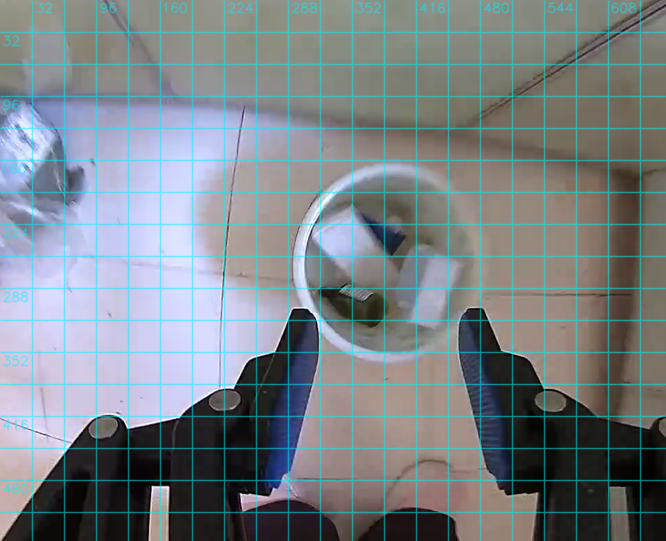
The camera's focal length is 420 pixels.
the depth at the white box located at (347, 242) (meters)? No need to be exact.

0.37 m.

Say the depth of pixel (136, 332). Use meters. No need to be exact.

0.44 m.

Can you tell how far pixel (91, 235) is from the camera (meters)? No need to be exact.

0.42 m.

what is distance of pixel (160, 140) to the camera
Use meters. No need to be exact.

0.42 m.

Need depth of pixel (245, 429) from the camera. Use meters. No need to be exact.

0.08 m.

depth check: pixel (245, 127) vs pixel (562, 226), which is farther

Pixel (562, 226).

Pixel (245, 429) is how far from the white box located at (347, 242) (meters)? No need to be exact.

0.30 m.

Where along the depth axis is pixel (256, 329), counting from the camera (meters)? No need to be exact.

0.45 m.

